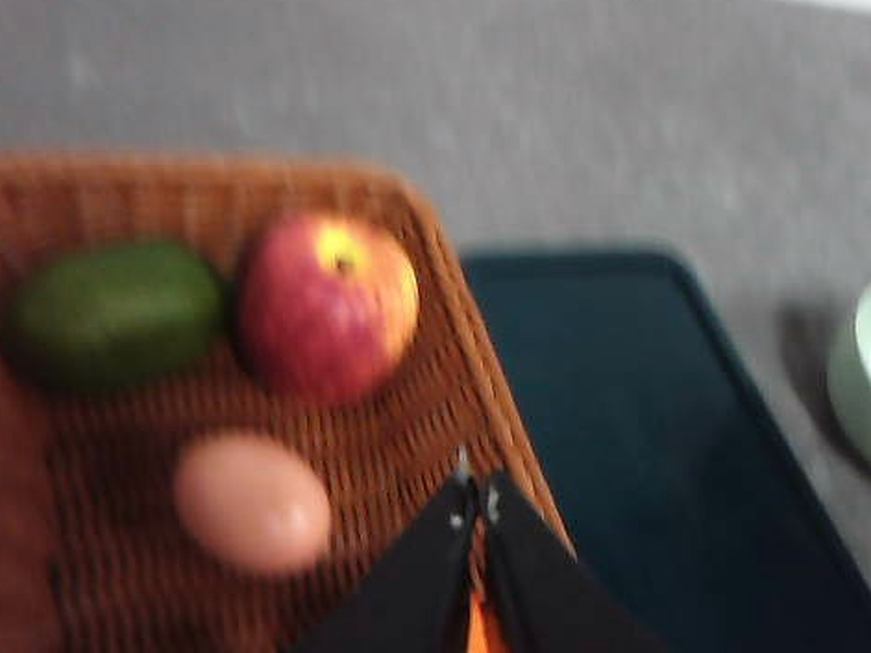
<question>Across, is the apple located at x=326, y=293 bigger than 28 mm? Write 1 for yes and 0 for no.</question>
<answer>1</answer>
